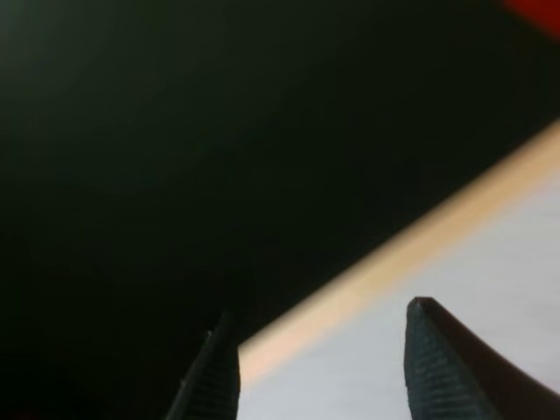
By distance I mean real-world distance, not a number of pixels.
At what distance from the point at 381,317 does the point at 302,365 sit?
0.08 meters

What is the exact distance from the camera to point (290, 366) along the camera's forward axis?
1.377 feet

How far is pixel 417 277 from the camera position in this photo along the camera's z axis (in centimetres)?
37.5

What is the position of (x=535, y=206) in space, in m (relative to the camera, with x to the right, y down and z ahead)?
(0.154, -0.008, 0.338)

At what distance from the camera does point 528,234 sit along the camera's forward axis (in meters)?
0.33

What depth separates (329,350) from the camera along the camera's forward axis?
39.9cm

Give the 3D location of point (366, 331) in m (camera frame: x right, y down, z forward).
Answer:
(0.054, 0.080, 0.383)

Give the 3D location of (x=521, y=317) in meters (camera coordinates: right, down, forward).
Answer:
(0.132, 0.056, 0.308)

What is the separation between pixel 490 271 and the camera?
0.34 metres

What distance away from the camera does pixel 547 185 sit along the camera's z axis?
0.34 meters

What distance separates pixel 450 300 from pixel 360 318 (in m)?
0.07

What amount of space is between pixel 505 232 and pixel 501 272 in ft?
0.09

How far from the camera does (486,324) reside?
0.32 m

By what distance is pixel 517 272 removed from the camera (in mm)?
324

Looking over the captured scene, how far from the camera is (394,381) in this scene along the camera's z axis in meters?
0.34

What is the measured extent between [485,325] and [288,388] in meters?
0.16
